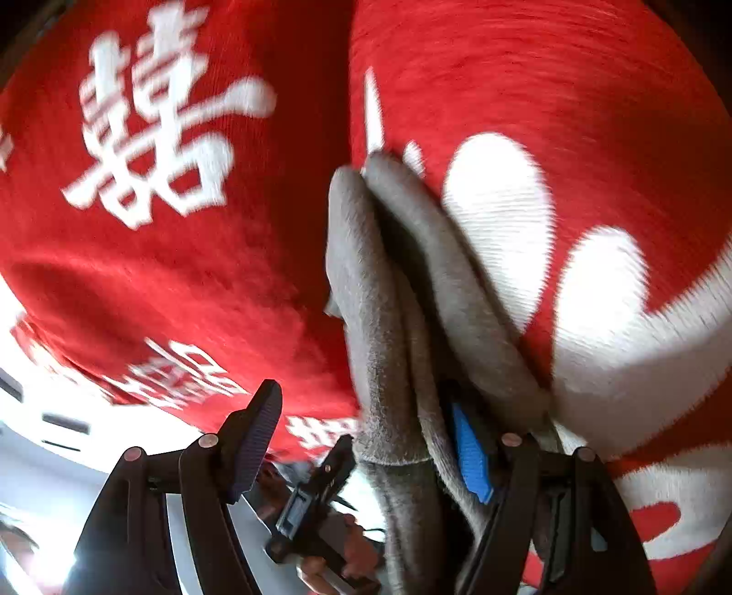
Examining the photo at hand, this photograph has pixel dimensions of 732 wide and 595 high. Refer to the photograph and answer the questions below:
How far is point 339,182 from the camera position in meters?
0.125

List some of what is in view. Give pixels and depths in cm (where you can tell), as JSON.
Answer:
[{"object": "bright white wall", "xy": [50, 412]}, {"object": "white double-happiness character", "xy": [160, 123], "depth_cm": 12.4}]

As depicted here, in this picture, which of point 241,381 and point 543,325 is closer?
point 543,325

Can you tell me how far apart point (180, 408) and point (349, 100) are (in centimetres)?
66.7

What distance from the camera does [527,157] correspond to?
0.207 ft

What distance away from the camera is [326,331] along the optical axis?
1.218ft

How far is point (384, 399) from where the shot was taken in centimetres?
9.8

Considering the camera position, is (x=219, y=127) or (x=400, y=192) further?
(x=219, y=127)

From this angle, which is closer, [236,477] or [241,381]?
[236,477]

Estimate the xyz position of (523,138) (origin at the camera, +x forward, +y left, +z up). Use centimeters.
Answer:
(6.1, -4.8, 5.1)

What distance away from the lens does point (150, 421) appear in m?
0.637

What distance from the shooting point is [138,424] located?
23.84 inches

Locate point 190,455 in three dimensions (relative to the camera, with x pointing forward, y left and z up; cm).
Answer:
(6.3, 4.9, -4.2)

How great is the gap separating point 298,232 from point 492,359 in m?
0.194

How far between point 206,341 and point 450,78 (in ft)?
1.261

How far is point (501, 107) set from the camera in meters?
0.062

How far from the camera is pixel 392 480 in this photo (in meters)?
0.098

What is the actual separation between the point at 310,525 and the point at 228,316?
0.231 metres
